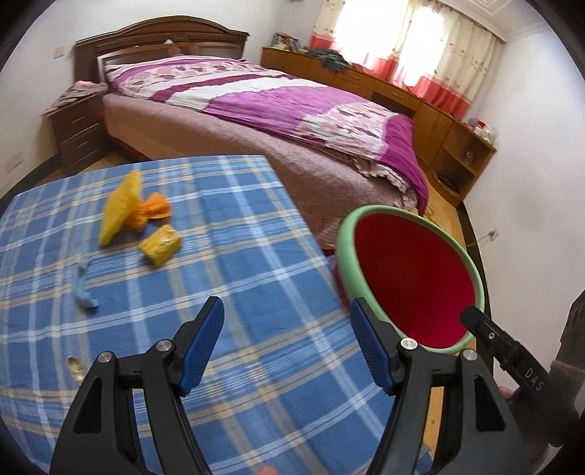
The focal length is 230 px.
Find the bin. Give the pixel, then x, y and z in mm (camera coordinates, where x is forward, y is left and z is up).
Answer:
(346, 262), at (228, -58, -22)

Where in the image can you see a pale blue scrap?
[83, 288]

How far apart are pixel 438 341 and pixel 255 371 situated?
0.266 m

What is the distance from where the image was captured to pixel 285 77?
1.676 metres

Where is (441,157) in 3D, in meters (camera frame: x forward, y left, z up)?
(2.010, -1.733, 0.963)

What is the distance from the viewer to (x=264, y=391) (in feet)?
0.500

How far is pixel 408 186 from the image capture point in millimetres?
596

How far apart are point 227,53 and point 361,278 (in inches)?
112.70

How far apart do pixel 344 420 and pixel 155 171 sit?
406 millimetres

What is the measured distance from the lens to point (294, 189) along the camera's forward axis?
70.0cm

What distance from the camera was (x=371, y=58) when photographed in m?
2.132

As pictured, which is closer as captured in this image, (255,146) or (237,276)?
(237,276)

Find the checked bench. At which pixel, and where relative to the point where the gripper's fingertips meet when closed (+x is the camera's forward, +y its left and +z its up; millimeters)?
(255, 292), offset (84, 34, -14)

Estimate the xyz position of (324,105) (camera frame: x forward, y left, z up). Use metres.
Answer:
(1.017, -0.184, 0.716)

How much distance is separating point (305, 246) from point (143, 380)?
23.4 cm

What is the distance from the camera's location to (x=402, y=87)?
2189 mm

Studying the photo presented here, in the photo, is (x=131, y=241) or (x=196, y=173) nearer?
(x=131, y=241)

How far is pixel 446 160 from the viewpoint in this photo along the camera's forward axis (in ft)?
6.476

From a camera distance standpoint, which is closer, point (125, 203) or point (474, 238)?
point (125, 203)

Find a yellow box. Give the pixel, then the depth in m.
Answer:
(161, 246), 0.201 m

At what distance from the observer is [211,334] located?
9.5 cm
